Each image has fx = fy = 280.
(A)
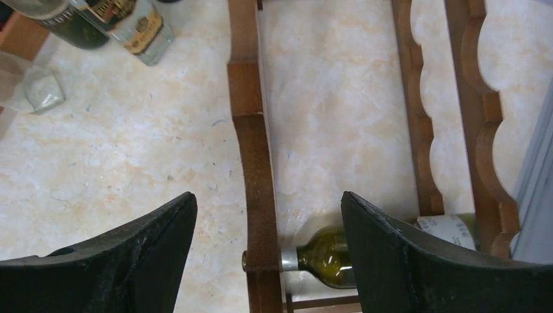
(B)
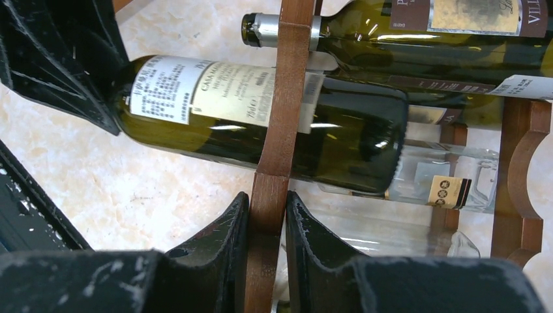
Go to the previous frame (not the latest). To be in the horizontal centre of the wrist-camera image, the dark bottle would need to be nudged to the right.
